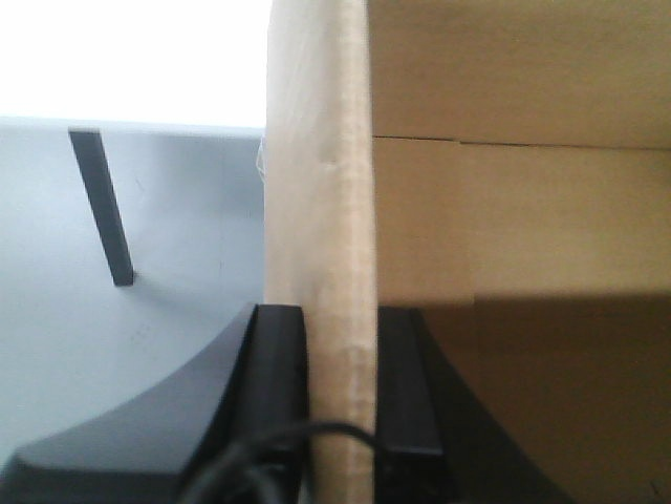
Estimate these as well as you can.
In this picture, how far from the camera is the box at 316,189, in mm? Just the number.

112

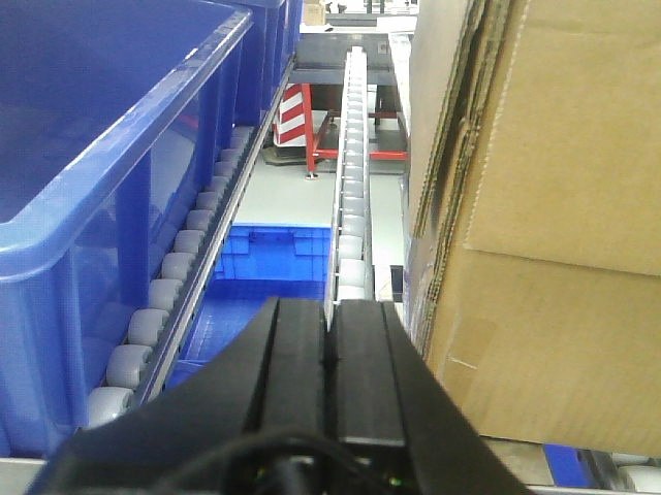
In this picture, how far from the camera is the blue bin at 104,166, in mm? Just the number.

227

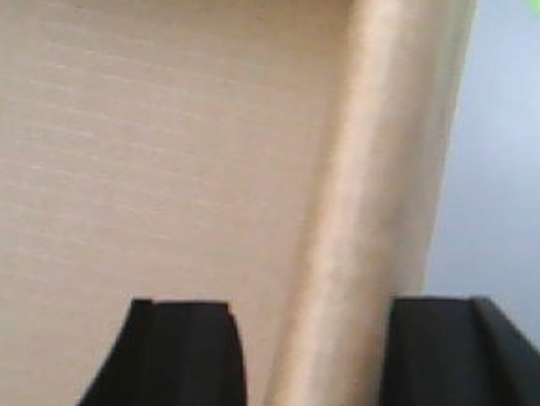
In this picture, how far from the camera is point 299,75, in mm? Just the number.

330

